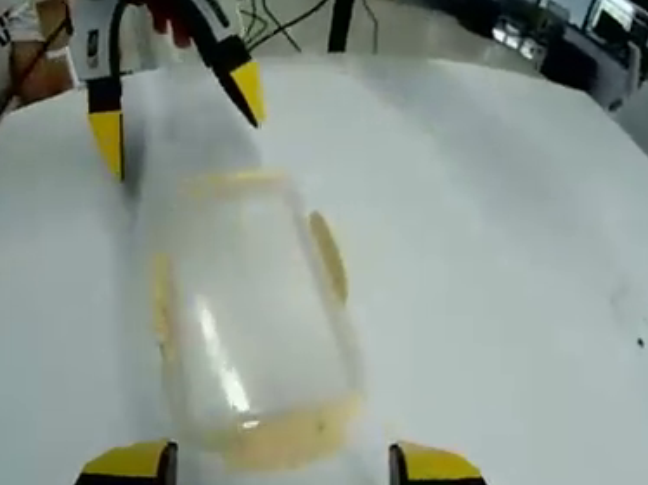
Q1. distance camera the spot at x=286, y=89
Roughly is fine.
A1. The spot at x=286, y=89 sits 0.39 m from the camera.

Q2. The latches at x=326, y=255 from the spot at x=477, y=59, distance? Roughly is fine.
A2. The estimated distance from the spot at x=477, y=59 to the latches at x=326, y=255 is 3.83 m.

Q3. Compute the depth of the latches at x=326, y=255 in camera coordinates. Roughly is fine.
A3. The latches at x=326, y=255 is at a depth of 0.25 m.

